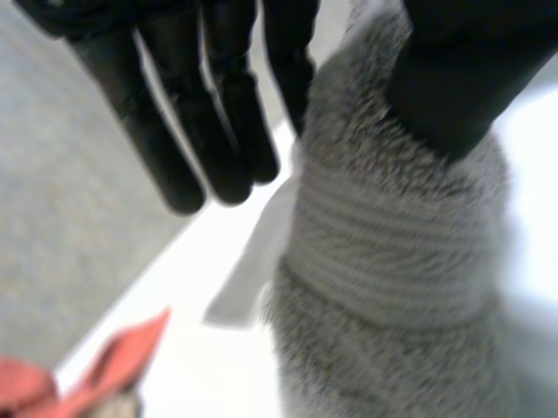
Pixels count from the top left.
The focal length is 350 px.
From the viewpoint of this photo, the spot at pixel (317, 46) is 82.0cm away.
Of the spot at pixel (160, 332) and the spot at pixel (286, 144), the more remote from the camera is the spot at pixel (286, 144).
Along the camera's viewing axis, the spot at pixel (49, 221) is 60.0cm out.
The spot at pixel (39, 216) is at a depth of 59.3cm.
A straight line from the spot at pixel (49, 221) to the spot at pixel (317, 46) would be 67.2cm long.
